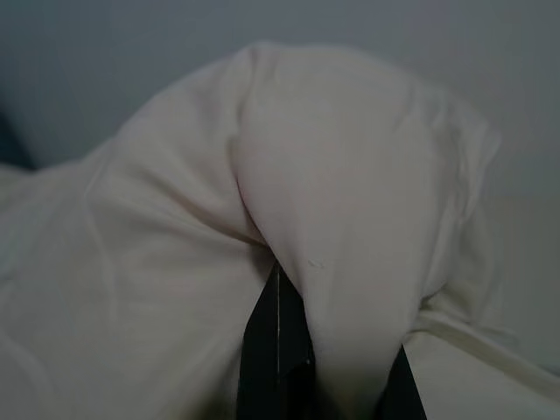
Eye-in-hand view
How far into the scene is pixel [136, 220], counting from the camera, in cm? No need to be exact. 12 cm from the camera.
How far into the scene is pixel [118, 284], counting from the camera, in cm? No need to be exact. 11 cm from the camera.
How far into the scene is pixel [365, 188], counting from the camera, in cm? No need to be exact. 9 cm from the camera.
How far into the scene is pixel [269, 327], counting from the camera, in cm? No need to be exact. 7 cm from the camera.
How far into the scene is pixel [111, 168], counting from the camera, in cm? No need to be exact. 13 cm from the camera.
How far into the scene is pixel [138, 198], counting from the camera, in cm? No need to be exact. 12 cm from the camera.
